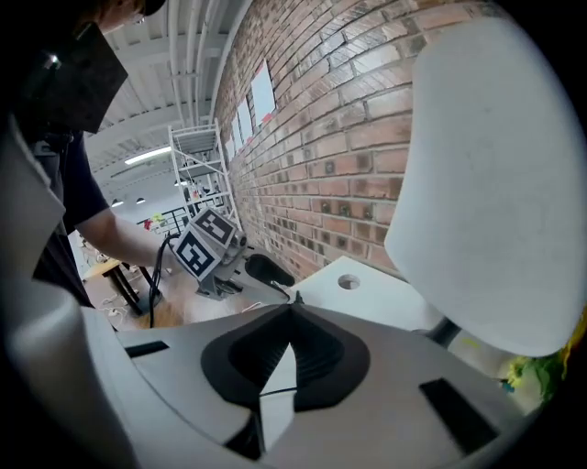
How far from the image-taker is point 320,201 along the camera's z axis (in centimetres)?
46.4

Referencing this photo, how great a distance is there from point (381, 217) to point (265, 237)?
900 mm

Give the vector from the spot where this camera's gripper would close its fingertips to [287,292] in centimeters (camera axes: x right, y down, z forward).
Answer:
(-0.2, 4.5, 11.0)

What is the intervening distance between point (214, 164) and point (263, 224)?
1221 mm

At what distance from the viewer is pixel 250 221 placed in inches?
51.81

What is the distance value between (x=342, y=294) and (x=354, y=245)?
0.164 meters

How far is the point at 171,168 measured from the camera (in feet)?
8.784

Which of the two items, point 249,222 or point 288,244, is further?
point 249,222

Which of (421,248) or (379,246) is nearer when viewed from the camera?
(421,248)

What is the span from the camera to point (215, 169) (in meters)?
1.628

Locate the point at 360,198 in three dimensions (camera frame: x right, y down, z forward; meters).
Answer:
(0.177, -0.091, 0.333)

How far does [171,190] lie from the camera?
116.74 inches

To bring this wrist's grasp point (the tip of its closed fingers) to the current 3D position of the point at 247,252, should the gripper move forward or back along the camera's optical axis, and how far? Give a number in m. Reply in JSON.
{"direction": "forward", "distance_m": 0.131}

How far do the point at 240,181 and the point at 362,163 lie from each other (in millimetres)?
1190

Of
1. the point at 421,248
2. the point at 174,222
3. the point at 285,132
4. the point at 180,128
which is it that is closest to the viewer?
the point at 421,248

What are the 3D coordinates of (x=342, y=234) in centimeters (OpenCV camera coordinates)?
(15.9, 0.5, 42.8)

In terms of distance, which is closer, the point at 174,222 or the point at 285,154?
the point at 285,154

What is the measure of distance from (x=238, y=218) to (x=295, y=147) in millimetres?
1482

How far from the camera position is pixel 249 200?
3.850 feet

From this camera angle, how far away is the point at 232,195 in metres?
1.649

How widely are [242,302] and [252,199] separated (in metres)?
0.971

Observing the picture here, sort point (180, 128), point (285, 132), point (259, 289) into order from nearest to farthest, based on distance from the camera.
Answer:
1. point (259, 289)
2. point (285, 132)
3. point (180, 128)

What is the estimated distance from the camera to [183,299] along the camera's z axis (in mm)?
1280

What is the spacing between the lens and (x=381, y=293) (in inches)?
10.79

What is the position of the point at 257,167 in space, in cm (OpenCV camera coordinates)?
(-22.2, -41.6, 80.7)

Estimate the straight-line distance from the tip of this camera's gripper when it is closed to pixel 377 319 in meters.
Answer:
0.235

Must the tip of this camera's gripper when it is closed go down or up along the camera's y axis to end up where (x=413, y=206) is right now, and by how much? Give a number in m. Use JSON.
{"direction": "up", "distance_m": 0.073}
